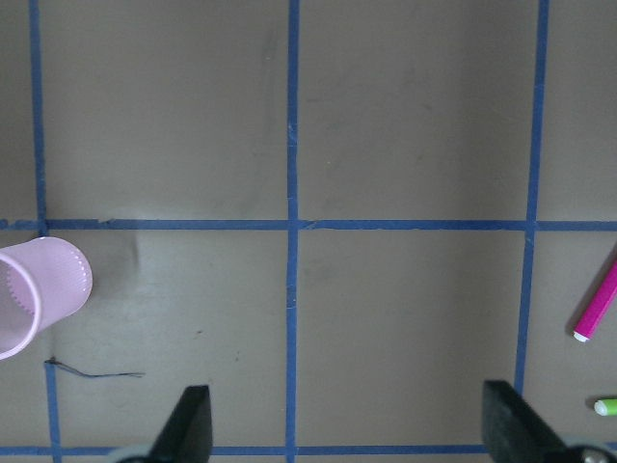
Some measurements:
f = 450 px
What left-right shift would put the TCP in line with the cup? (in inches) Return JSON. Use signs: + is left.
Answer:
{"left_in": 9.2}
How far into the scene is the cup, counting from the camera? (in inches) Return JSON.
Answer:
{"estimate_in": 14.7}
